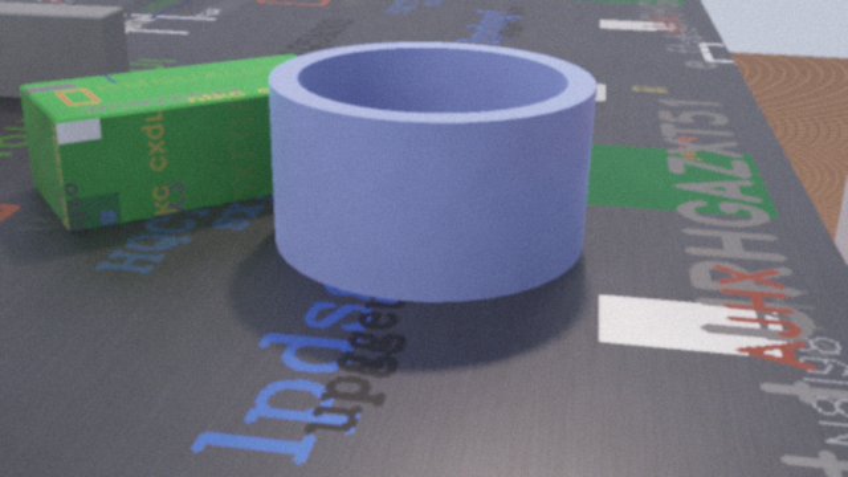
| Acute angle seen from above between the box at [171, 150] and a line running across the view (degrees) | 32 |
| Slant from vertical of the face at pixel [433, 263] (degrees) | 0 |
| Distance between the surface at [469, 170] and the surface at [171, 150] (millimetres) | 105 |
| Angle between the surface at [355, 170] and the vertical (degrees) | 0 |
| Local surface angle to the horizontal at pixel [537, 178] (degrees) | 90 |
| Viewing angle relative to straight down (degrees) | 67 |
